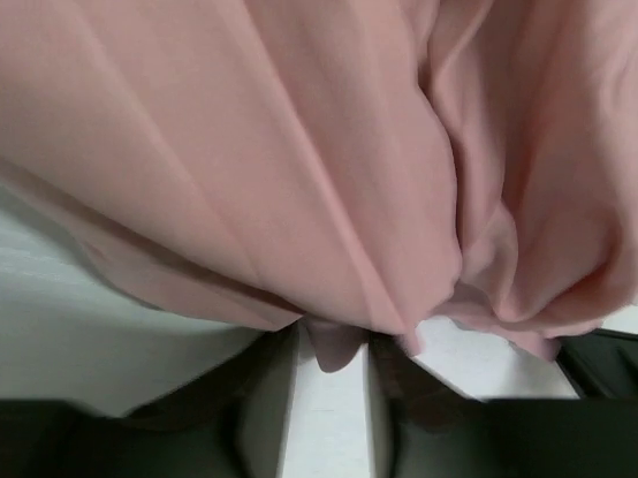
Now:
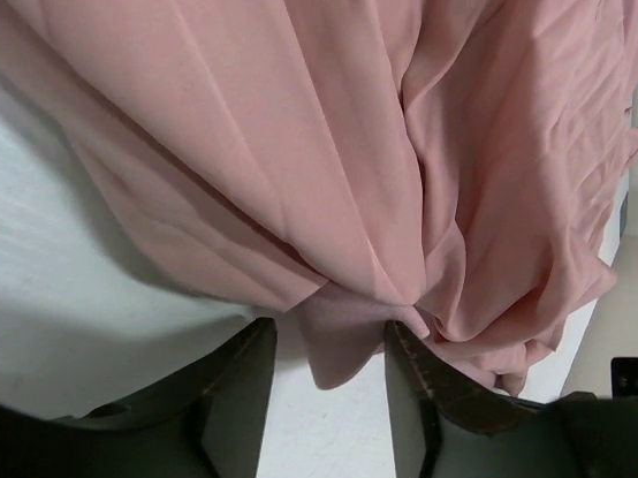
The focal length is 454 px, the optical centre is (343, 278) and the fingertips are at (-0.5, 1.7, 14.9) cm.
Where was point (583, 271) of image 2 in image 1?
out of view
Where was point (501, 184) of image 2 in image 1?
[550, 159]
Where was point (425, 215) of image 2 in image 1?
[462, 204]
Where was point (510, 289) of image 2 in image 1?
[572, 268]
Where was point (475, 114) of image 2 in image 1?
[520, 66]
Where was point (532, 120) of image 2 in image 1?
[584, 77]
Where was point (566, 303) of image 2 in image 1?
[636, 284]
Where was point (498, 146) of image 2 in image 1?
[544, 112]
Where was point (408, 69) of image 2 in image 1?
[434, 27]
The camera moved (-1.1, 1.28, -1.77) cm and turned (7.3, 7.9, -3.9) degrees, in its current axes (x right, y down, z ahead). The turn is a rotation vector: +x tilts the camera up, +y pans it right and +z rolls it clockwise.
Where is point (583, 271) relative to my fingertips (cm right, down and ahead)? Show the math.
Same point in image 1: out of view, so can't triangulate
Depth by eye ~ 16.0 cm
Right of the camera = (x - centre x) * depth / focal length = (583 - 343) * 16.0 / 454 = 8.5 cm
Down from the camera = (y - centre y) * depth / focal length = (271 - 278) * 16.0 / 454 = -0.2 cm
From the fingertips = (right, down, depth) - fingertips = (8.5, -0.2, 16.0) - (-0.5, 1.7, 14.9) = (9.0, -1.9, 1.1) cm
If I closed now, would that point be between the fingertips? no
